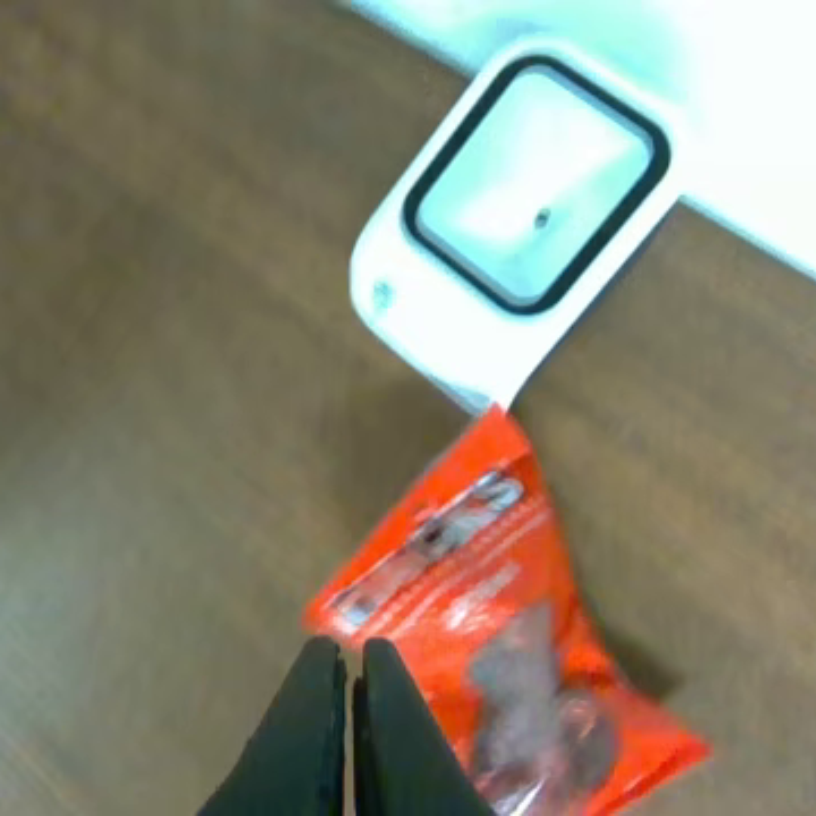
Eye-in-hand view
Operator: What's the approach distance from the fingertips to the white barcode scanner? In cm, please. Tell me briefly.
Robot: Estimated 22 cm.
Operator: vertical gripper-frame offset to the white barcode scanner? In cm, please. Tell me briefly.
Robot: Should be 3 cm up.
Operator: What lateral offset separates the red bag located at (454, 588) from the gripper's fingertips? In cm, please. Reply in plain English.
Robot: 5 cm to the right to line up with the red bag.
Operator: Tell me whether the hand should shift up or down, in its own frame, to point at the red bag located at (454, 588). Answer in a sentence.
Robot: In the gripper's own frame, the vertical direction toward the red bag located at (454, 588) is down.
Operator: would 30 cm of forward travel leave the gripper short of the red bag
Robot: no
